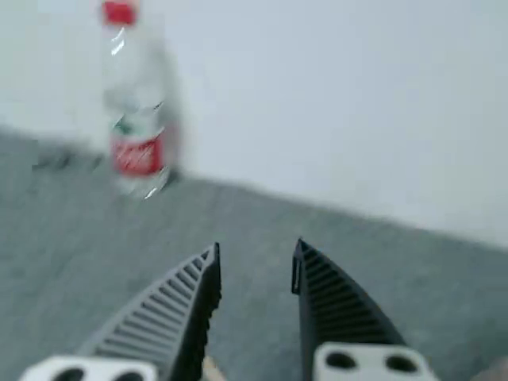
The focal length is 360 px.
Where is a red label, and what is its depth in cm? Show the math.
Pixel: (140, 158)
Endpoints: (138, 142), (138, 175)
Size in pixels = 175 - 142 = 33 px
Physical size ~ 4.3 cm
Depth = focal length * physical size / size in pixels = 360 * 4.3 / 33 = 46.9 cm
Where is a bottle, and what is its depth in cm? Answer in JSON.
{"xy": [132, 94], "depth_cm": 41.5}
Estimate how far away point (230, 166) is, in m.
0.484
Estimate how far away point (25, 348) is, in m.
0.305
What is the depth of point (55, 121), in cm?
50.7
